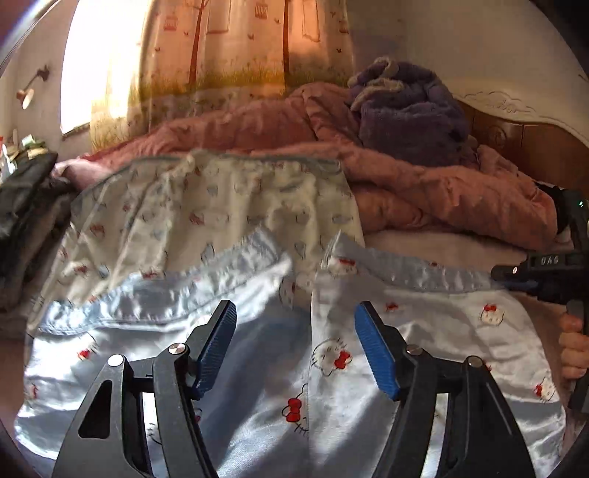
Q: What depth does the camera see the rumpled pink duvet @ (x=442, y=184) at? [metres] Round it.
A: 0.32 metres
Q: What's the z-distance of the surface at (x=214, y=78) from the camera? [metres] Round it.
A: 0.84 metres
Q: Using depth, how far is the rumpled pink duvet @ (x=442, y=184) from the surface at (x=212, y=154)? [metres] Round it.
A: 0.39 metres
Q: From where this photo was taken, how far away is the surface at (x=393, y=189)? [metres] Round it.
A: 0.34 metres
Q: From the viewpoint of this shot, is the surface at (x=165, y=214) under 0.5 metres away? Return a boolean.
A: true
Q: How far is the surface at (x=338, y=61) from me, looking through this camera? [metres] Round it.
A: 0.95 metres
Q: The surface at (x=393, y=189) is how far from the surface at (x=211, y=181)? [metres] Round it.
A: 0.29 metres
